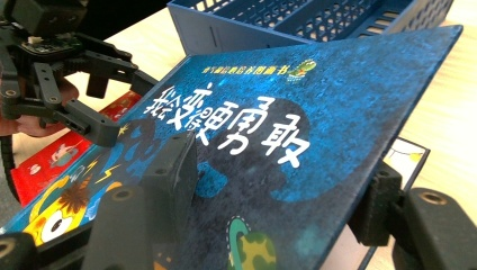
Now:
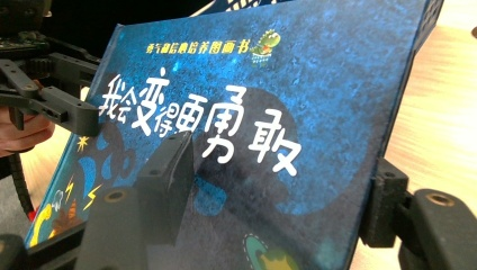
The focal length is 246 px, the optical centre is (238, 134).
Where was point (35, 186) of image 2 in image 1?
[20, 145]
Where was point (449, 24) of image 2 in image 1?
[459, 19]
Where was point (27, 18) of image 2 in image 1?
moved
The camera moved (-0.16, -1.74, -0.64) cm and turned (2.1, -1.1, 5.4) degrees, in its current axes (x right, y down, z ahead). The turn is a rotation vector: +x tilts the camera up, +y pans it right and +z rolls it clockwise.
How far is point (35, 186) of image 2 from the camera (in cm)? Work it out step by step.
Match in image 1: (20, 145)
Lens distortion: small
Corrected for the turn = (20, 145) rotated by (-2.1, 1.1, -5.4) degrees = (30, 174)
Disparity in y = 174 - 186 = -12 px
Pixels from centre = 174 - 134 = 40 px
Depth = (focal length * move down - pixels from centre * move ahead) / disparity = (246 * (-1.74) - 40 * (-0.64)) / (-12) = (-428.04 - (-25.6)) / (-12) = -402.44 / (-12) = 33.5 cm
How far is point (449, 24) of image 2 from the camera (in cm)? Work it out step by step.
Match in image 1: (459, 19)
Lens distortion: small
Corrected for the turn = (459, 19) rotated by (-2.1, 1.1, -5.4) degrees = (452, 8)
Disparity in y = 8 - 24 = -16 px
Pixels from centre = 8 - 134 = -126 px
Depth = (focal length * move down - pixels from centre * move ahead) / disparity = (246 * (-1.74) - (-126) * (-0.64)) / (-16) = (-428.04 - 80.64) / (-16) = -508.68 / (-16) = 31.8 cm
